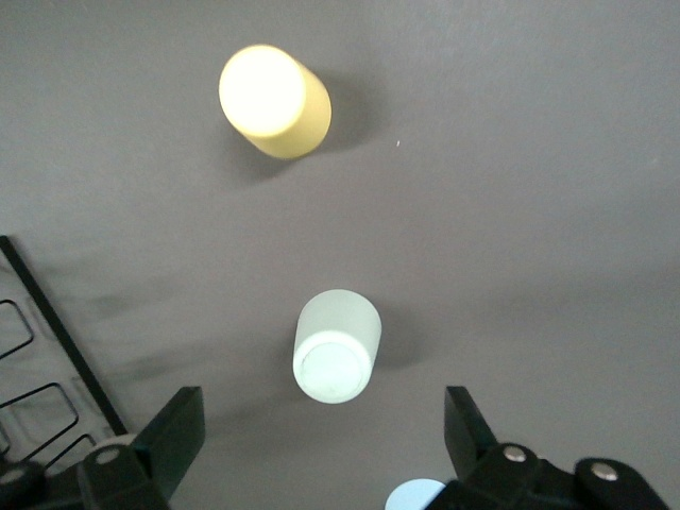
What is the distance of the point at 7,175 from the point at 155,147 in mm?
137

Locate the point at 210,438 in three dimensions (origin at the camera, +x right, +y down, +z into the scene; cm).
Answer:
(-12.9, 17.8, 40.0)

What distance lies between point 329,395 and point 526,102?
283 mm

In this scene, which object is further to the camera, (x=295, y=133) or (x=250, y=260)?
(x=250, y=260)

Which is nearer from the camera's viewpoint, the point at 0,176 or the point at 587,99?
the point at 587,99

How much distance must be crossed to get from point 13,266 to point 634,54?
0.56 meters

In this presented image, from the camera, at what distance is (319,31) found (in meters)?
0.33

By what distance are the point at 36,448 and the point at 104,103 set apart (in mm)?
343

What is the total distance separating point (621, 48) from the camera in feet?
1.08

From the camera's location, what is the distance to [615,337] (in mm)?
370

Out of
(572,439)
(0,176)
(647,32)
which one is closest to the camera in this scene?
(647,32)

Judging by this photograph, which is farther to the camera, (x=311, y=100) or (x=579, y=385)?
(x=579, y=385)

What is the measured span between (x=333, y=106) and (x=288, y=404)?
274 mm

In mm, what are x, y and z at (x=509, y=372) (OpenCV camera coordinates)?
(154, 107, 379)

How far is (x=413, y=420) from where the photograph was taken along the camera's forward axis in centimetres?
39.1

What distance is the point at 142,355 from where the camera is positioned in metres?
0.39

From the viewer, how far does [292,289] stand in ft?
1.22

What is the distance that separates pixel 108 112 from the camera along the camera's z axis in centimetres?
34.9

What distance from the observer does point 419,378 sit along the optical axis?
1.258ft

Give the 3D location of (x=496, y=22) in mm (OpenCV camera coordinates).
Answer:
(124, -188, 328)

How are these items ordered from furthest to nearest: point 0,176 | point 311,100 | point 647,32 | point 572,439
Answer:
point 572,439 → point 0,176 → point 647,32 → point 311,100

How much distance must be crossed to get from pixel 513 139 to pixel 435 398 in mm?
243

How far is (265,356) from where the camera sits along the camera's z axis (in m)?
0.38
